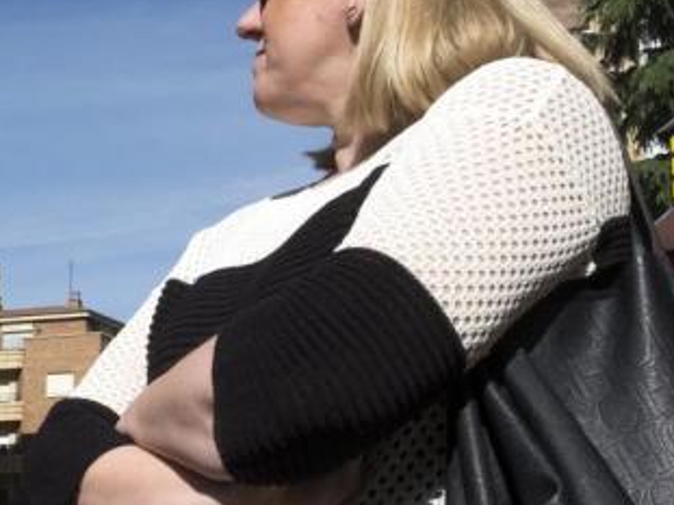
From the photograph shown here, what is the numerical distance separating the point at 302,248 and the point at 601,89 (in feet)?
1.55

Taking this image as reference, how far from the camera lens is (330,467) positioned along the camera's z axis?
73.3 inches

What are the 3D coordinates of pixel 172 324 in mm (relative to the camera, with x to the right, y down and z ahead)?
(-219, 95, 2321)

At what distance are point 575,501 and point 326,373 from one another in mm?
281

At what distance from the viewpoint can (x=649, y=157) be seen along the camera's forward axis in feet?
85.9

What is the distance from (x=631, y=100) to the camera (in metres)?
25.1

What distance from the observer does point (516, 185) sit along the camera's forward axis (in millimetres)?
1965

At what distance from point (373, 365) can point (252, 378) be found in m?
0.13

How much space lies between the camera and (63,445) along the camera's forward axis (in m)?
2.29

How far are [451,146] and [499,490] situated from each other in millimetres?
401

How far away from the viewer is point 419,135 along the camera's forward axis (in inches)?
81.0

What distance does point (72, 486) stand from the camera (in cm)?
219

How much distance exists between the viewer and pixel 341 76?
245cm

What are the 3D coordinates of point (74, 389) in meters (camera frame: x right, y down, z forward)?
(-0.38, 0.20, 2.52)

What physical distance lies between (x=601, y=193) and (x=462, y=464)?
0.36m

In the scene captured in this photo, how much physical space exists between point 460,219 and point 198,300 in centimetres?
50

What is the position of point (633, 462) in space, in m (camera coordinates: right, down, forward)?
(0.30, 0.22, 1.82)

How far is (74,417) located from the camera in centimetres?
234
